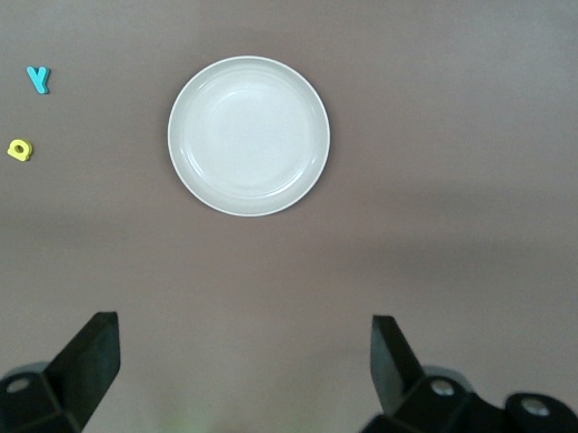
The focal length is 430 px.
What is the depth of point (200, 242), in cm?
58.0
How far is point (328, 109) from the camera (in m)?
0.546
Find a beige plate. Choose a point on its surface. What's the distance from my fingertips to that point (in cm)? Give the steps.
Where the fingertips would meet: at (249, 324), depth: about 16.4 cm
Beige plate: at (248, 136), depth: about 54.8 cm
Forward = object depth - fingertip depth = 54.8 - 16.4 = 38.4 cm
Right of the fingertips: about -2.6 cm
Down from the fingertips: about -10.1 cm
Straight-line distance = sqrt(forward^2 + right^2 + down^2) = sqrt(38.4^2 + (-2.6)^2 + (-10.1)^2) = 39.8 cm
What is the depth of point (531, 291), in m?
0.597
